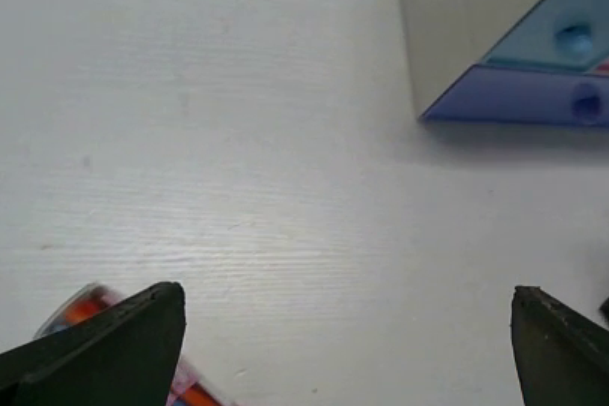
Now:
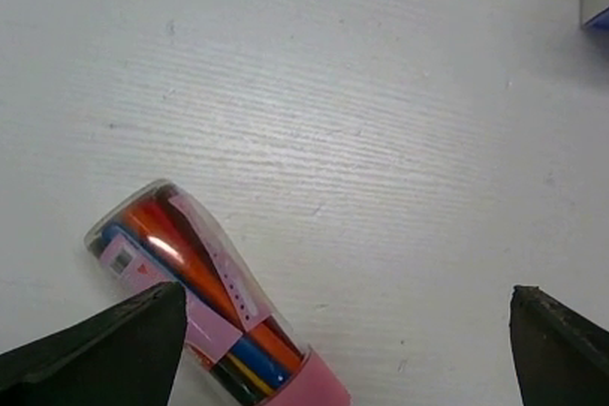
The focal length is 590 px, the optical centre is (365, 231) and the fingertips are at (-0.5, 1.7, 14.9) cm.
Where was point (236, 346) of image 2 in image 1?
out of view
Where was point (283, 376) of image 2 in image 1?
out of view
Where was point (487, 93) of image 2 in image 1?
[352, 180]
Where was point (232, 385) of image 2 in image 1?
out of view
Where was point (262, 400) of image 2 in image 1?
out of view
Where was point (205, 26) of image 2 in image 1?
[116, 157]
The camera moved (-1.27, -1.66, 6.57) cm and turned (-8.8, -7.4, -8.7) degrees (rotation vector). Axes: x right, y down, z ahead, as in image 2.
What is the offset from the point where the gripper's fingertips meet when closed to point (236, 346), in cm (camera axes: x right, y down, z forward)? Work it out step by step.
In image 1: out of view, so can't triangulate
Depth by eye ≈ 22.8 cm
Right of the camera = (x - centre x) · depth / focal length = (236 - 365) · 22.8 / 590 = -5.0 cm
Down from the camera = (y - centre y) · depth / focal length = (346 - 231) · 22.8 / 590 = 4.4 cm
Offset = (right, down, depth) - fingertips = (-5.0, 4.4, 22.8) - (-0.5, 1.7, 14.9) = (-4.5, 2.7, 7.9) cm
Between the fingers? no
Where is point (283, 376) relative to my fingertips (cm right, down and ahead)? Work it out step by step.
In image 1: out of view, so can't triangulate
Depth by eye ≈ 23.4 cm
Right of the camera = (x - centre x) · depth / focal length = (283 - 365) · 23.4 / 590 = -3.3 cm
Down from the camera = (y - centre y) · depth / focal length = (376 - 231) · 23.4 / 590 = 5.8 cm
Offset = (right, down, depth) - fingertips = (-3.3, 5.8, 23.4) - (-0.5, 1.7, 14.9) = (-2.8, 4.1, 8.5) cm
Between the fingers? no
